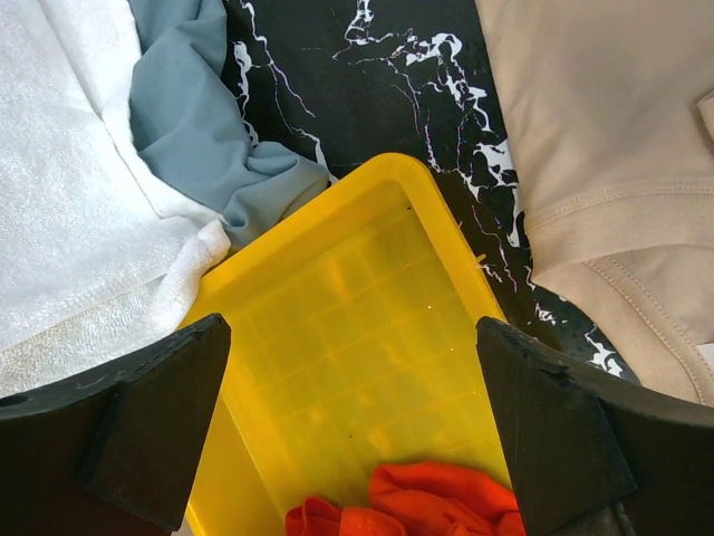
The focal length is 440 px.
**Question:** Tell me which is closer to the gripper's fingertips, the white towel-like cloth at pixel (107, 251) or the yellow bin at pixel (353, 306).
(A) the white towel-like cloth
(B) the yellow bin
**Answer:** B

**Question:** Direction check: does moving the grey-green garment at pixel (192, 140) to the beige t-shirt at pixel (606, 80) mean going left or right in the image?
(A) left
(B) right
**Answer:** B

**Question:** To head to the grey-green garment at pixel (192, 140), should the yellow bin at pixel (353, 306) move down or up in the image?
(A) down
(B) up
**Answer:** B

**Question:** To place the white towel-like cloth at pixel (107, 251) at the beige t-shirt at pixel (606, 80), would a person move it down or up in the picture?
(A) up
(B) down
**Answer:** A

